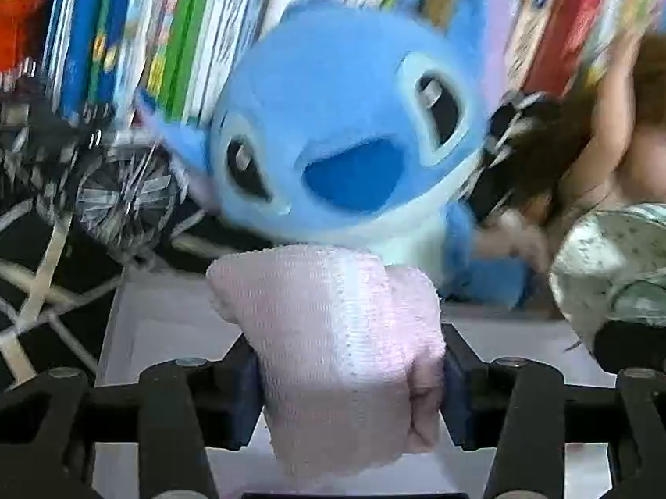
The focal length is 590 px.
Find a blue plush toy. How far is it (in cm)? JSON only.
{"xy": [347, 127], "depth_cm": 25.9}
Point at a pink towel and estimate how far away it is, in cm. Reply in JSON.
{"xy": [343, 332], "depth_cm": 12.3}
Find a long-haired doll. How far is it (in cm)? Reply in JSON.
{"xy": [664, 127], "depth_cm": 32.7}
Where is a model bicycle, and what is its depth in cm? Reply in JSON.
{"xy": [0, 152], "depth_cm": 29.0}
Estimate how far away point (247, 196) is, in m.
0.291
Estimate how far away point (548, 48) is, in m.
0.414
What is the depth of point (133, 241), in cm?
34.6
